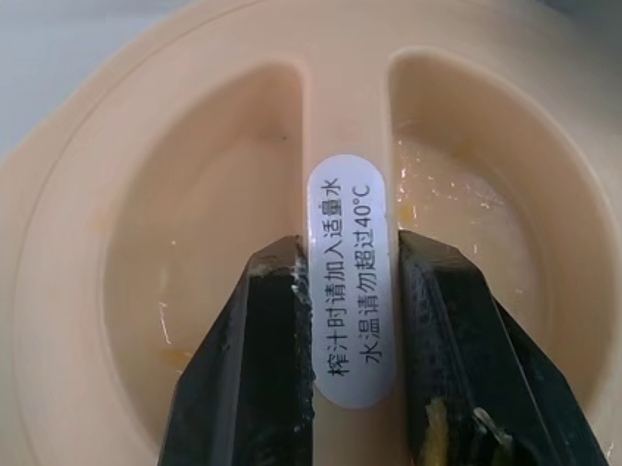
In terms of distance from the camera, does point (188, 274) exceed point (456, 462)? (Y/N)
Y
Of point (412, 115) and point (380, 429), which sits deeper in the scene?
point (412, 115)
Work out how far point (558, 78) is from point (283, 275).
6.8cm
Need depth of point (102, 233) from the camera.
10.5cm
What's the distance to point (558, 78) from the camera position?
10.9cm
From the viewpoint of this shot, is point (283, 275) under 10cm away? (Y/N)
Y
Give an estimate of the distance between point (456, 462) and point (412, 115).
7.4cm
